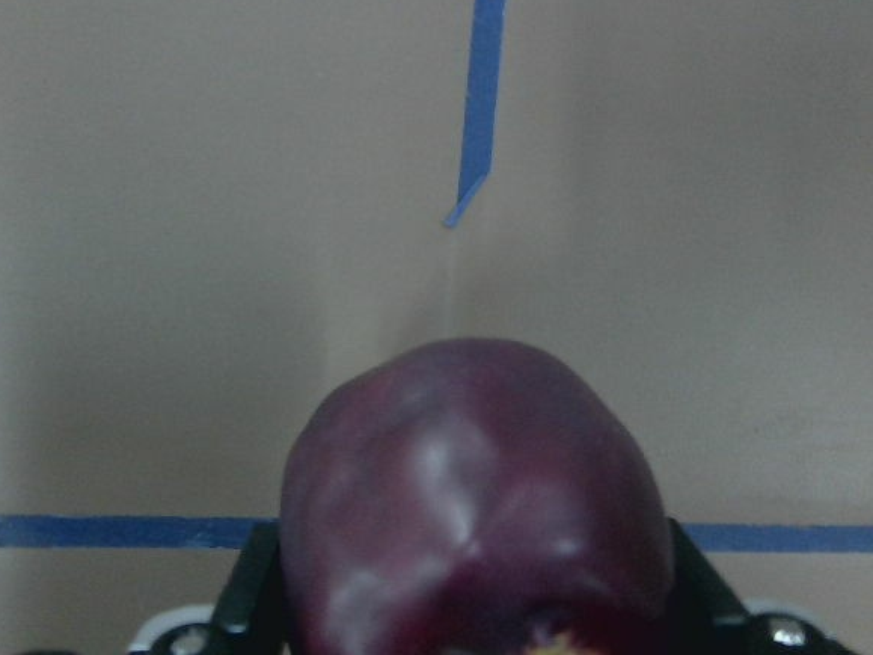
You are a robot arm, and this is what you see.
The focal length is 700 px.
Find how much the dark maroon apple @ (471, 504) is above or below the end effector axis, per the wrist camera.
a: 2 centimetres down
b: 2 centimetres up
b
What's the camera's distance to the dark maroon apple @ (471, 504)?
a: 28 centimetres
b: 13 centimetres
b
